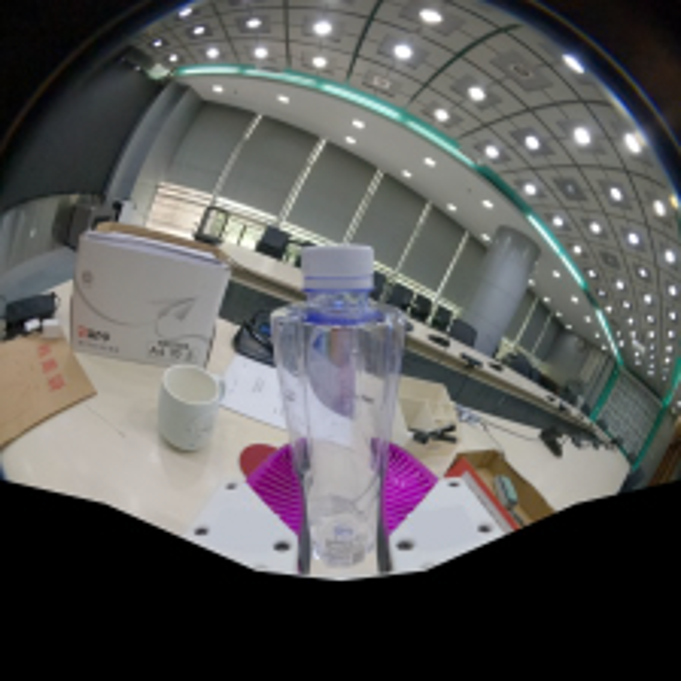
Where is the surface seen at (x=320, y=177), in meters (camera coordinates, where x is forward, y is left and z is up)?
(4.374, 0.407, 3.063)

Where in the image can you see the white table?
(123, 472)

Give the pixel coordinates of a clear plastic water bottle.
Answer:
[335, 351]

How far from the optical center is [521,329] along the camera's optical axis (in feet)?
23.842

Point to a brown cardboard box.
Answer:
(38,390)

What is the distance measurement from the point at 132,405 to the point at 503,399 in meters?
3.209

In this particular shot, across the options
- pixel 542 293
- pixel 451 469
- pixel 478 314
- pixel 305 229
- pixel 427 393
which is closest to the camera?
pixel 451 469

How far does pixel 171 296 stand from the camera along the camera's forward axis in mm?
378

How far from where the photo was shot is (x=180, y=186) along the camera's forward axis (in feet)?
11.695

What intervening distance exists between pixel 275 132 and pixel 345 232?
2.535 meters

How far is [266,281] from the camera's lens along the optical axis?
1664mm

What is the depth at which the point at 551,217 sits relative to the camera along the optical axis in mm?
2530

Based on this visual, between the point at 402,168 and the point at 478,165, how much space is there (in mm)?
1751

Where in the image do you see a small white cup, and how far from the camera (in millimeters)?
[190, 408], 273 millimeters

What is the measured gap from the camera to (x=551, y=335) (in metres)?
7.947

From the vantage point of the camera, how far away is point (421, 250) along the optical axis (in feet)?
18.349

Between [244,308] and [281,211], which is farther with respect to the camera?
[281,211]

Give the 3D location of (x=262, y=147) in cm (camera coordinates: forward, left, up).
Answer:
(376.3, 145.6, 352.2)

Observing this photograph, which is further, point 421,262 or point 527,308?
point 527,308

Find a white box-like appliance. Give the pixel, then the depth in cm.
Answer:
(147,296), 35.2 cm

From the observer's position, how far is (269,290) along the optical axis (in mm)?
1695

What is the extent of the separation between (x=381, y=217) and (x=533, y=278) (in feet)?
14.482
